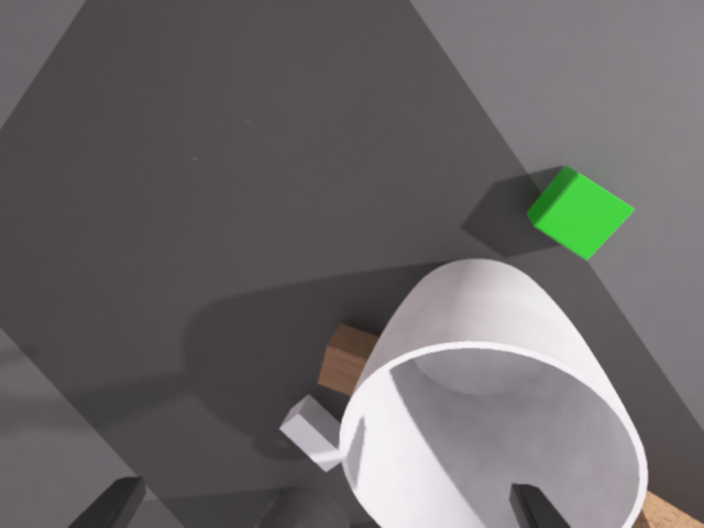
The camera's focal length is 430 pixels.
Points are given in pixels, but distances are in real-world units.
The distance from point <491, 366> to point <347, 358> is 7.5 centimeters.
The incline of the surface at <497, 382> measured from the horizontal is 0 deg.
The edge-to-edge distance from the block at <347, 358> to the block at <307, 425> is 3.2 centimeters.
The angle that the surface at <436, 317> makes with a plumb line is 2 deg.
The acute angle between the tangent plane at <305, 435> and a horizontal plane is 0 deg.
